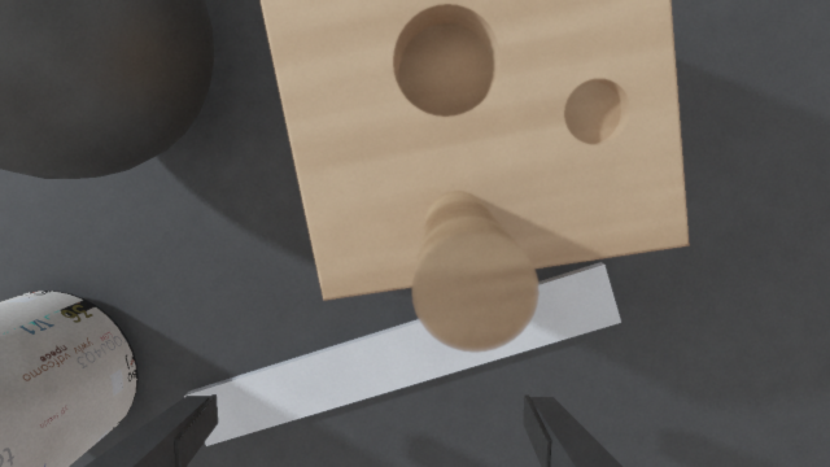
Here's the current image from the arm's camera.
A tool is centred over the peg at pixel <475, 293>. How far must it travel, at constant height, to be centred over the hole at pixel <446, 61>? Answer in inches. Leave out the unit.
1

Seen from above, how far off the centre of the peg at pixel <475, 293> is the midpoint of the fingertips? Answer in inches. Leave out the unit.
2

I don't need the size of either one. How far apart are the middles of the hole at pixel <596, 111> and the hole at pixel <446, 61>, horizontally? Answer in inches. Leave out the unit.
1

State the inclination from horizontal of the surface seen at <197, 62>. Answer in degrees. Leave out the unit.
89

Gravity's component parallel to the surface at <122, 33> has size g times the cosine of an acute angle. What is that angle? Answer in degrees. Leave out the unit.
29

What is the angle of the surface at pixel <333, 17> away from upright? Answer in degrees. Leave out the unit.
90

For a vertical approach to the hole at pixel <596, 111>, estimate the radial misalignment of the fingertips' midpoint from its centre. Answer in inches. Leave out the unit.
3

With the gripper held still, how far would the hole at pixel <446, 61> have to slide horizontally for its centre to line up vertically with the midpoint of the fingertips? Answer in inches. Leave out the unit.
3

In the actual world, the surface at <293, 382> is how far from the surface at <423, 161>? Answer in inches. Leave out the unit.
4

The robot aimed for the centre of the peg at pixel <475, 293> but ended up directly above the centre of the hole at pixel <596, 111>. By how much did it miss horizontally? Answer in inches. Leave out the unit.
1

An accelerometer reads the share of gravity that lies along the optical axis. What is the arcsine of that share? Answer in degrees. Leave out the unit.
80

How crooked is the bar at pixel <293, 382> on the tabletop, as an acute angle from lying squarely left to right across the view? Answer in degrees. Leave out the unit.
19

